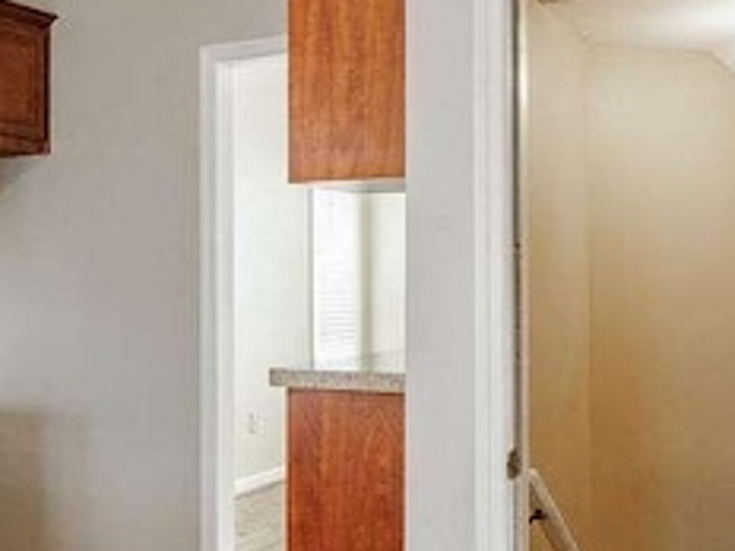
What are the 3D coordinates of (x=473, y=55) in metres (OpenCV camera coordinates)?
(0.19, -0.40, 2.01)

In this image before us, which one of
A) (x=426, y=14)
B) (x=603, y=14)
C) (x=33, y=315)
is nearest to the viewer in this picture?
(x=426, y=14)

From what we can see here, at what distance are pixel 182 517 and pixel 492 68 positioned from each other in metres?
2.48

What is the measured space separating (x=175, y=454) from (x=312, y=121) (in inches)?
77.6

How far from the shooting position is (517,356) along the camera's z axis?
6.74ft

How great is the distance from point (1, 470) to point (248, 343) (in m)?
2.08

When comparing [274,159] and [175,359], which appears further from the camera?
[274,159]

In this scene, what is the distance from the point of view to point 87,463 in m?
4.09

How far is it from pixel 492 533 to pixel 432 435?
0.68 feet

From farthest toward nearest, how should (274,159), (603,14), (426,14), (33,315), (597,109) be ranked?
(274,159), (33,315), (597,109), (603,14), (426,14)

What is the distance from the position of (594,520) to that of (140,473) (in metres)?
1.61

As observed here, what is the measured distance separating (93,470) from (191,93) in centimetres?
146

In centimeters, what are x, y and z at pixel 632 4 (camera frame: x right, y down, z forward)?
(66, -68, 284)

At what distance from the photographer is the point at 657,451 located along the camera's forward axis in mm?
3622

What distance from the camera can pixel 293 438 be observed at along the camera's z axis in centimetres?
232

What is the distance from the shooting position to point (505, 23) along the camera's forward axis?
2.00m

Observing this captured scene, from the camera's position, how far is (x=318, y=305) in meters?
6.65

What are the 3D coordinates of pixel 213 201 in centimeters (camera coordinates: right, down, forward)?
(-55, -26, 385)

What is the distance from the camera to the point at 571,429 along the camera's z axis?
3.32m

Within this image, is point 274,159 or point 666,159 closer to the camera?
point 666,159

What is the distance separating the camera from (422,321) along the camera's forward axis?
6.84 ft

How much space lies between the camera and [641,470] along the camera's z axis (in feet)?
11.9

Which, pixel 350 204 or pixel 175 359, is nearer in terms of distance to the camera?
pixel 175 359
